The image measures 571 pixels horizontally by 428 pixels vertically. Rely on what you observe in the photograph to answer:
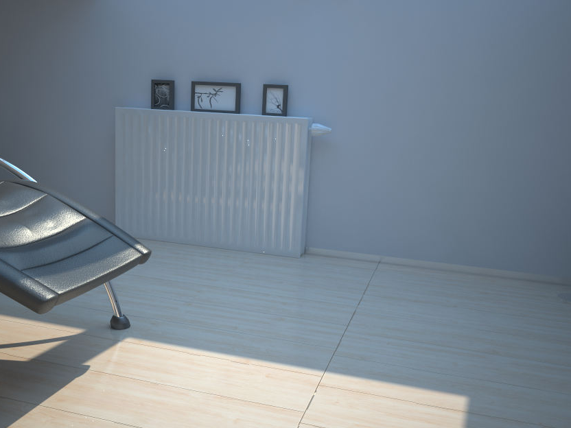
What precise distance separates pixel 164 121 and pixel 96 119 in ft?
1.82

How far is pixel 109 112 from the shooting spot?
3.81m

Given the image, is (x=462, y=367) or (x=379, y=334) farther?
(x=379, y=334)

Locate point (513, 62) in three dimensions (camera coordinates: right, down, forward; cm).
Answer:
(116, -78, 315)

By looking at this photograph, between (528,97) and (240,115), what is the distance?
5.01ft

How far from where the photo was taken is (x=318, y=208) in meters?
3.55

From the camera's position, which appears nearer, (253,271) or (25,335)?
(25,335)

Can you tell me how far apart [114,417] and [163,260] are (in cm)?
166

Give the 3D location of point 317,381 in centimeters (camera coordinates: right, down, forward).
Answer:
(10, 55, 199)

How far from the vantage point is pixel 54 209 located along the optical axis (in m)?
2.11

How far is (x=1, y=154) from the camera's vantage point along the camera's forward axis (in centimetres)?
408

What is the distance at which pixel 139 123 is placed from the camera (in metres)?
3.63

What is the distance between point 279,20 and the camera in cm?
343

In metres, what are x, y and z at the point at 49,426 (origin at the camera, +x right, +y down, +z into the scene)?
(-0.64, 0.58, 1.62)

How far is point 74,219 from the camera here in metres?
2.12

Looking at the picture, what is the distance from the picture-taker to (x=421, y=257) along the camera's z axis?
11.3ft

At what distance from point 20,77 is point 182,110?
3.85 ft

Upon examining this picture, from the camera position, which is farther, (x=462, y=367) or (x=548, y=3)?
(x=548, y=3)

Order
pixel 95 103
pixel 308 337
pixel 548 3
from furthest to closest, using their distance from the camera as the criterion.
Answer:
1. pixel 95 103
2. pixel 548 3
3. pixel 308 337

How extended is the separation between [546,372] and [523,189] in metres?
1.33

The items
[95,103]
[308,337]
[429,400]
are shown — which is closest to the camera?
[429,400]

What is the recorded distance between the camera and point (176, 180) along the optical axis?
363 cm

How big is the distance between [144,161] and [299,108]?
3.26ft
